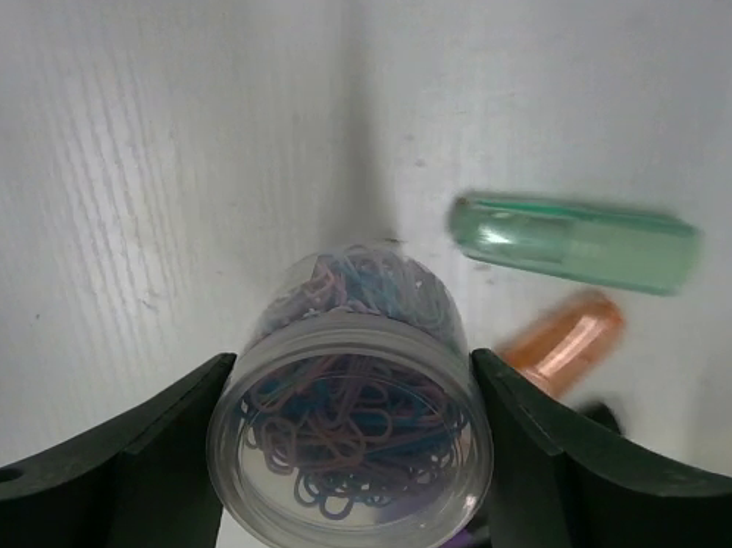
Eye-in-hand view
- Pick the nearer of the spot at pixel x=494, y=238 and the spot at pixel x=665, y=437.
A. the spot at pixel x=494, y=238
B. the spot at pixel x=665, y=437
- A. the spot at pixel x=494, y=238
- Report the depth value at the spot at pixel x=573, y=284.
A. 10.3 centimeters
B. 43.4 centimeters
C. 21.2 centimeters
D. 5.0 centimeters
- C. 21.2 centimeters
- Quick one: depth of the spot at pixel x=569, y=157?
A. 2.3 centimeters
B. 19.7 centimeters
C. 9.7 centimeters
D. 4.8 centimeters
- B. 19.7 centimeters
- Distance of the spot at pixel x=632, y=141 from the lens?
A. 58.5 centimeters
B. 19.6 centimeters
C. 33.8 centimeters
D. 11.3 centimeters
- B. 19.6 centimeters
